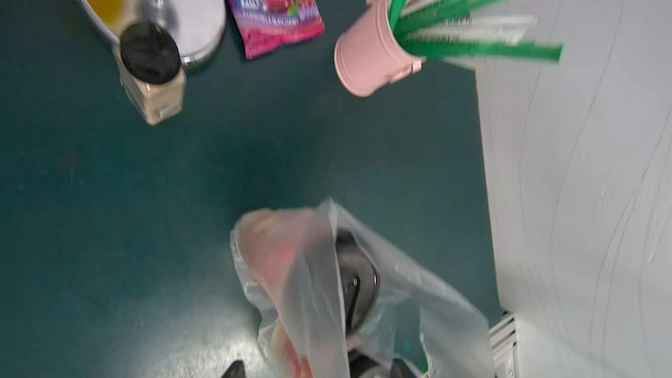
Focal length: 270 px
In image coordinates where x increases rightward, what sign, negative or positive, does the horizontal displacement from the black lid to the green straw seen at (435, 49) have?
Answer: Positive.
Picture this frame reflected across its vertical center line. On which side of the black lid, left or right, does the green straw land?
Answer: Left.
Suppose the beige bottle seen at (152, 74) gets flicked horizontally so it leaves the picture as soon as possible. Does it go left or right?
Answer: Left.
